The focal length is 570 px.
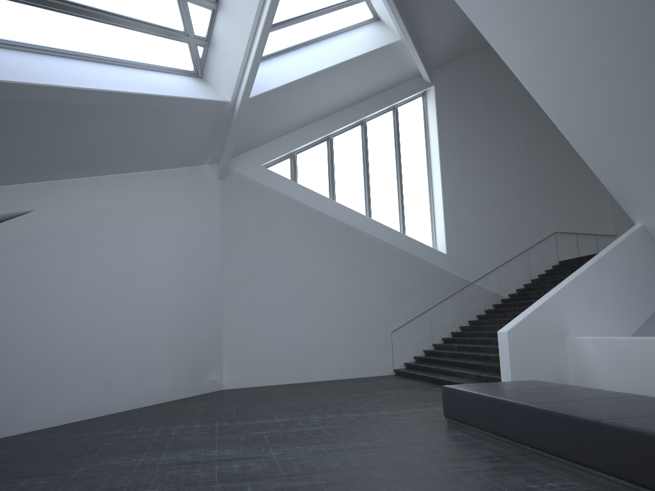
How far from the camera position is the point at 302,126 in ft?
55.1

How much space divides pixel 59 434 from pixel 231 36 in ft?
28.9

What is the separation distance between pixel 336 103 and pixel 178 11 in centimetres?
635

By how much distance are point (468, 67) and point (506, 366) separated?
1321 centimetres

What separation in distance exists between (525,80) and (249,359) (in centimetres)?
956

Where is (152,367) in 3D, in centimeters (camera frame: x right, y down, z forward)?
(-373, 260, 1209)

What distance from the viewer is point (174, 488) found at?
538 cm

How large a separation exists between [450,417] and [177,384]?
717cm

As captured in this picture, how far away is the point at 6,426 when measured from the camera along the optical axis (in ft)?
28.6

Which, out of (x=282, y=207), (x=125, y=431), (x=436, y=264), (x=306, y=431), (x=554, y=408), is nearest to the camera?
(x=554, y=408)

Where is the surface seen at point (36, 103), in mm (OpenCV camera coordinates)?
(-4486, -2196, 8753)

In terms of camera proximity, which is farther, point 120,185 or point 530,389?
point 120,185

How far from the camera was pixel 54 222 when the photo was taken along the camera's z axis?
32.9ft

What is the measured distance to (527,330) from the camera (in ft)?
35.7

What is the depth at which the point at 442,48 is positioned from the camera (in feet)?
61.8

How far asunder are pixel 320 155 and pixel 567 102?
7869 mm

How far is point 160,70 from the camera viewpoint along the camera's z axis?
12388 millimetres

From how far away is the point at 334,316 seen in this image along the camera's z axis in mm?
16401

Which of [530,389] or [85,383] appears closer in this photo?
[530,389]

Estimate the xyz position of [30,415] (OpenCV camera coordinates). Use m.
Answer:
(-4.79, 2.75, 9.15)

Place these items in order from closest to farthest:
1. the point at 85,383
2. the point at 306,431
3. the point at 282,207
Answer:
1. the point at 306,431
2. the point at 85,383
3. the point at 282,207

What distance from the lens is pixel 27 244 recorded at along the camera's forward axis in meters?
9.39

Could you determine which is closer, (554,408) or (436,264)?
(554,408)
